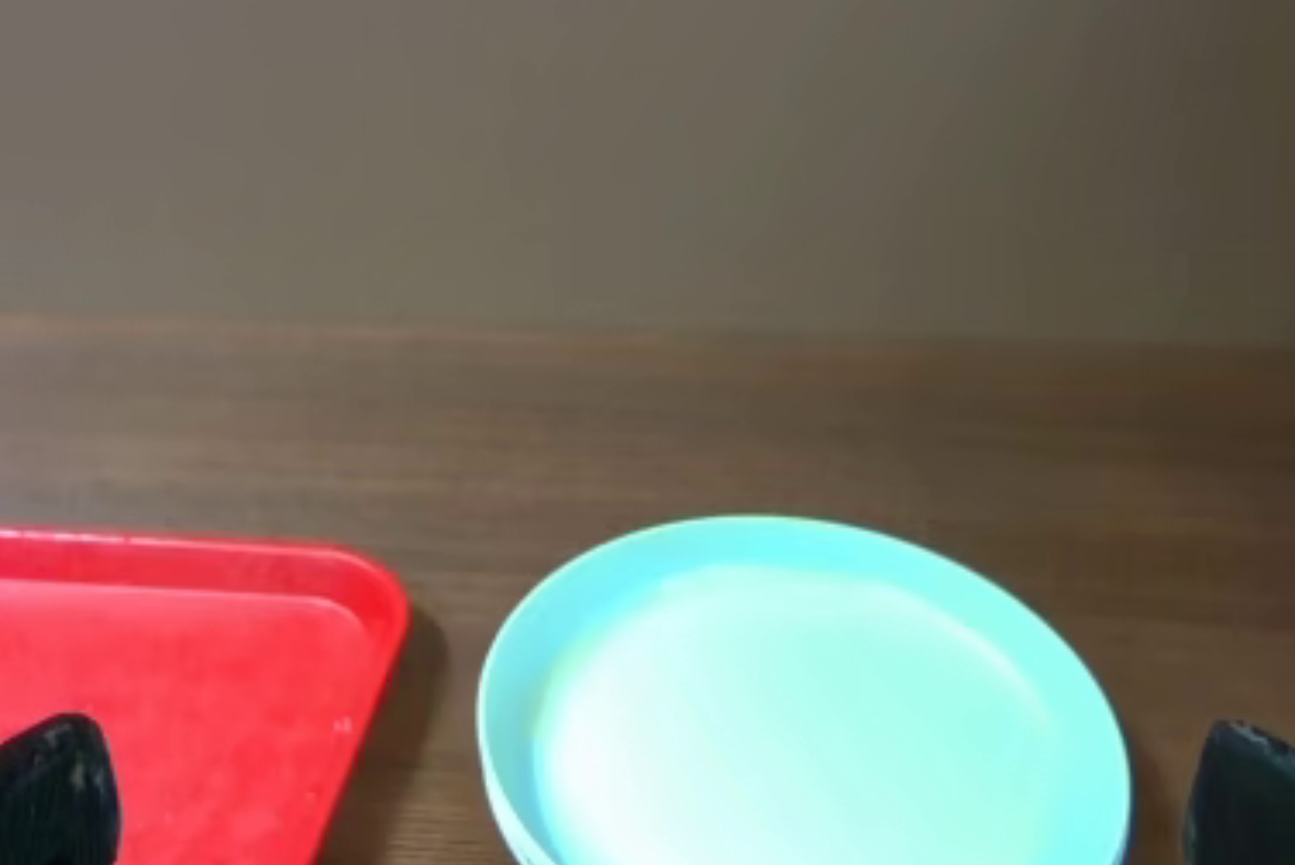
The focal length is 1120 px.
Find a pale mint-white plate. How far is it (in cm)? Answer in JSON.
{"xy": [804, 749], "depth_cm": 32.9}
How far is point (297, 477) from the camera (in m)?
0.480
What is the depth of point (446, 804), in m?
0.320
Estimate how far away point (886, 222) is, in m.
0.591
